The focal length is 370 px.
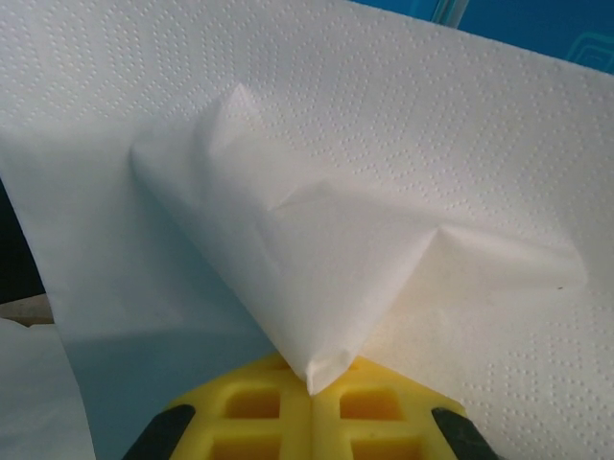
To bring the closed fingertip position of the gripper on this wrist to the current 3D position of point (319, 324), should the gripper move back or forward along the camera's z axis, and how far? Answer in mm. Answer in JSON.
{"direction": "back", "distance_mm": 19}

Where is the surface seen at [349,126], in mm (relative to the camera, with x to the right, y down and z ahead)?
(10, -24, 86)

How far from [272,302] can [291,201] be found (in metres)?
0.022

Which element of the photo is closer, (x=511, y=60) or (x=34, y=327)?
(x=511, y=60)

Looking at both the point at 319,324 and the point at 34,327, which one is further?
the point at 34,327

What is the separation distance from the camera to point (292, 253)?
0.078m

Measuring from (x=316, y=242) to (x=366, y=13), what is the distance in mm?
51

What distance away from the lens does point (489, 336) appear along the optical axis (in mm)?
90

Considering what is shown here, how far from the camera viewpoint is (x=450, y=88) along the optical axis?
0.081 m

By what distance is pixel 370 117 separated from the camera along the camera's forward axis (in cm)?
8.5

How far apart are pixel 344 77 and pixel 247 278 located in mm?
50

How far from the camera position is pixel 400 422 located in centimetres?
5.9

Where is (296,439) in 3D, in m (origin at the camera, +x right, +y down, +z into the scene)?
(-0.001, 0.031, 0.054)

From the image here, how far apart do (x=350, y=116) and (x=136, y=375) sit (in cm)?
9.7

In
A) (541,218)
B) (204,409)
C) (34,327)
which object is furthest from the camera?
(34,327)

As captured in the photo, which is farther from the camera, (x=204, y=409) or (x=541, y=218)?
(x=541, y=218)

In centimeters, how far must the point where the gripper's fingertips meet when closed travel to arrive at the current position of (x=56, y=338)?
46.7

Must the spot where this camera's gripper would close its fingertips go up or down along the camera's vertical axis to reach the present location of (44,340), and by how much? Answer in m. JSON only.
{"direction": "down", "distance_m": 0.096}

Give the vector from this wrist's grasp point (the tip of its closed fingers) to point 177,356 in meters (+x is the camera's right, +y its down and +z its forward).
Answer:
(-0.039, 0.003, 0.016)

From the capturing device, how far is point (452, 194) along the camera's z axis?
0.280 ft

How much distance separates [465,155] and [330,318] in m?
0.047

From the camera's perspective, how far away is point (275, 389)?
6.9 centimetres

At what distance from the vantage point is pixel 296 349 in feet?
0.239

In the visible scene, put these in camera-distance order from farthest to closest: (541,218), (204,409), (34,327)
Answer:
(34,327) > (541,218) > (204,409)

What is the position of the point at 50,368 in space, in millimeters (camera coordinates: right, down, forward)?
(-284, 154, 408)

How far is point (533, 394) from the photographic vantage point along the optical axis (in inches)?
3.41

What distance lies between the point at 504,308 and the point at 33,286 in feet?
2.002
